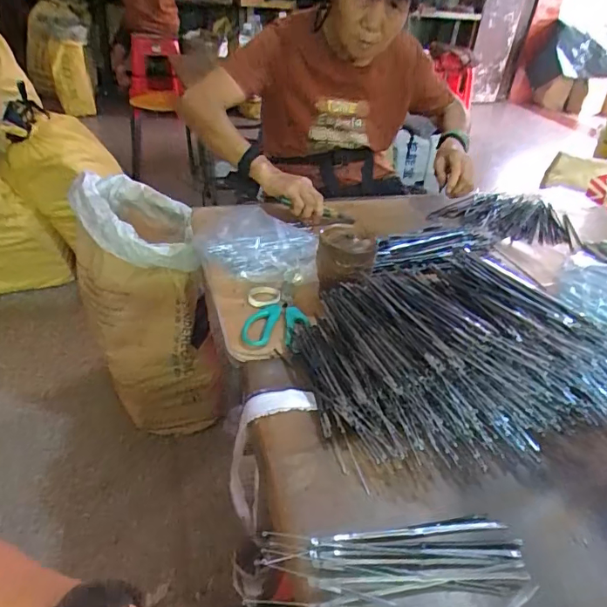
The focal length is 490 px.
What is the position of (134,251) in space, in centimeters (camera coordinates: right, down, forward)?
(-34.8, -10.7, 101.4)

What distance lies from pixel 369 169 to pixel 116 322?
68.9cm

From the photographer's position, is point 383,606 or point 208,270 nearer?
point 383,606

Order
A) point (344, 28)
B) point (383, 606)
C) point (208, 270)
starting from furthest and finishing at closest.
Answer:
1. point (344, 28)
2. point (208, 270)
3. point (383, 606)

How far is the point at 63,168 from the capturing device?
4.557ft

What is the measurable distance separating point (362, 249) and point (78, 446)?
980mm

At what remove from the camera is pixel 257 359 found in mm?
644

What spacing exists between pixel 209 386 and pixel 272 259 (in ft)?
1.85

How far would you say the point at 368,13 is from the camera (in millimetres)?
892

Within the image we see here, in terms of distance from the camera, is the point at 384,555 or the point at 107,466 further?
the point at 107,466

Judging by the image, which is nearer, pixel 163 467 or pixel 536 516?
pixel 536 516

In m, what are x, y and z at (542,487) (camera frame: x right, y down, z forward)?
(0.254, 0.194, 0.521)

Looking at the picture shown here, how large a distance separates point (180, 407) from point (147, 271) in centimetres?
39.3

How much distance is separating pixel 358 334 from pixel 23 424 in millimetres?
1034

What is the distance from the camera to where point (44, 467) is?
117.2 centimetres

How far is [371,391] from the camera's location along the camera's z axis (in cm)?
54.1

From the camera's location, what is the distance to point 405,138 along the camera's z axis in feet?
7.29

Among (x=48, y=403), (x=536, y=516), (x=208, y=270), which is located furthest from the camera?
(x=48, y=403)

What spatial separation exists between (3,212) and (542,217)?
142.7 cm

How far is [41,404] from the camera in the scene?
1337mm

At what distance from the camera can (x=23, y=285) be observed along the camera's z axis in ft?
4.95

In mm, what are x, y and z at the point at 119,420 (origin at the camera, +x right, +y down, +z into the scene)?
(-484, 309, 1296)

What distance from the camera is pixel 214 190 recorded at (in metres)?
2.24
